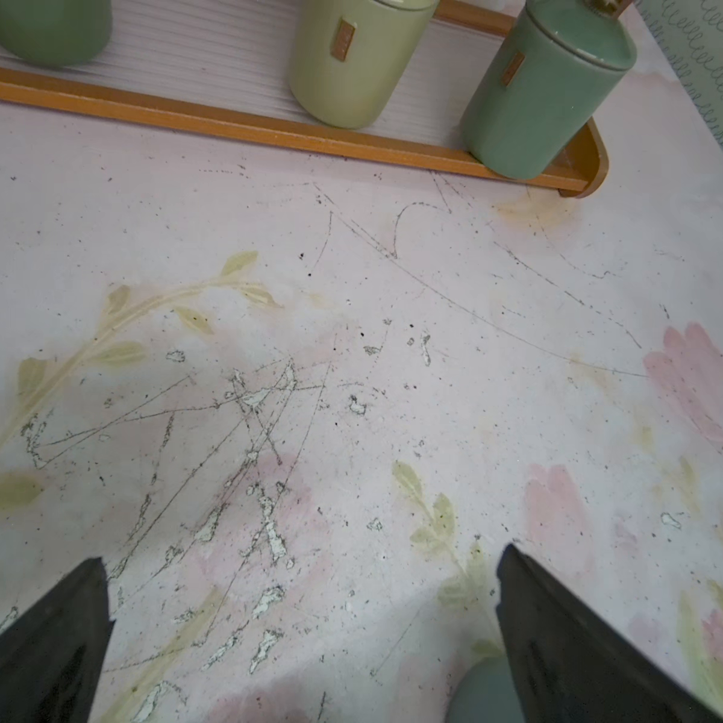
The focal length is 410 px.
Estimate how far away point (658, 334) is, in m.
0.354
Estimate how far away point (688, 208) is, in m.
0.431
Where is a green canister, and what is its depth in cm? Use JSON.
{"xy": [565, 56], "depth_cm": 24.8}
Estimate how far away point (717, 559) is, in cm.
29.6
